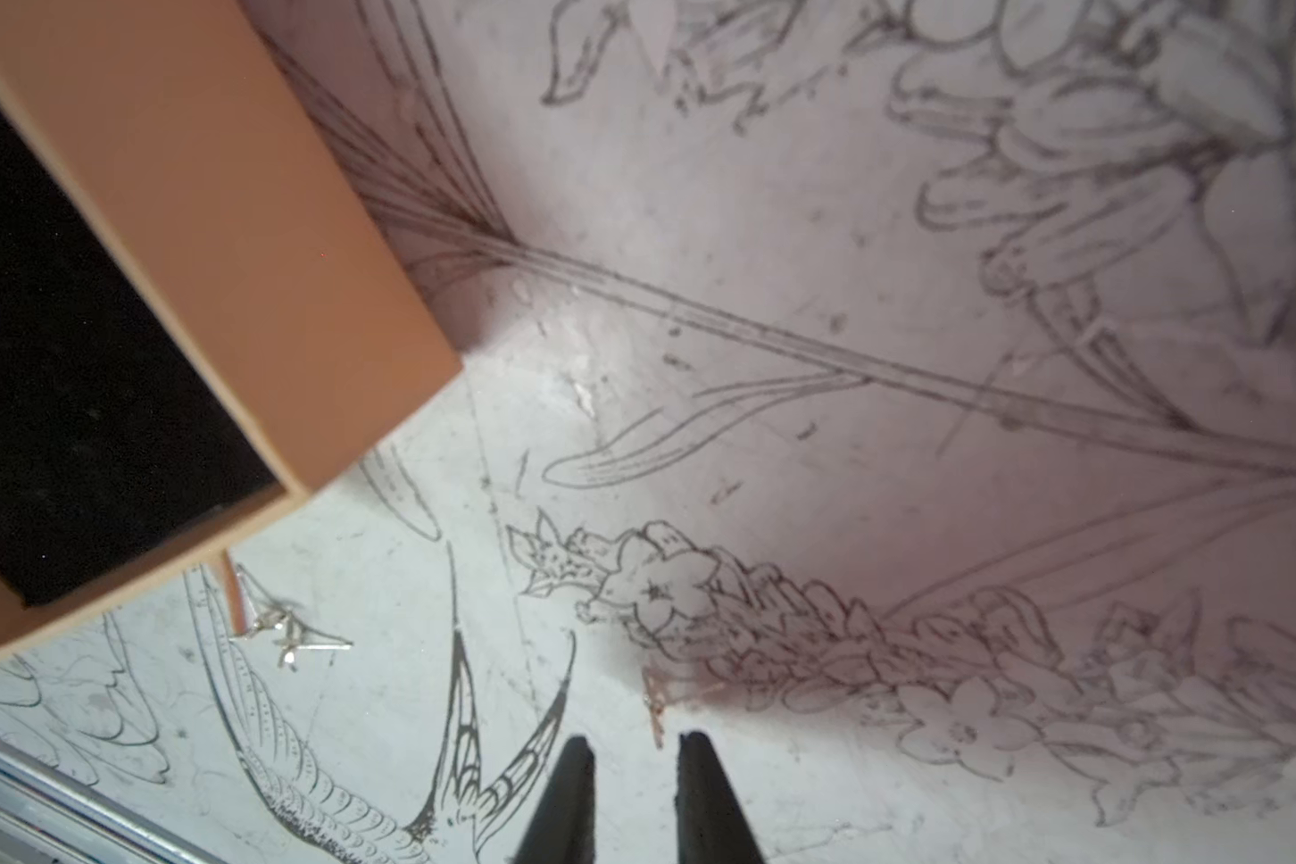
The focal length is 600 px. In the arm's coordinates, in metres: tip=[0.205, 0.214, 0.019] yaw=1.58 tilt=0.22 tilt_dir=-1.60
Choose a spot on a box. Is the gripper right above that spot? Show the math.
Box: pixel (116, 330)
Going straight down, the gripper lands at: (655, 695)
Gap right in the image: about -0.060 m
Gap up in the image: about 0.066 m
Image right, in the arm's axes = (cos(yaw), sin(yaw)) = (cos(1.58), sin(1.58)) = (-0.009, 1.000)
Image up, in the arm's axes = (-sin(yaw), cos(yaw)) = (-1.000, -0.009)
Move = gap right * image right + gap up * image up = -0.060 * (-0.009, 1.000) + 0.066 * (-1.000, -0.009) = (-0.065, -0.061) m
Goal = tip + move = (0.205, 0.214) + (-0.065, -0.061) = (0.140, 0.153) m
Length of the move = sqrt((-0.065)^2 + (-0.061)^2) = 0.089 m
Lined up (within 0.02 m)? 0.089 >= 0.02, so no
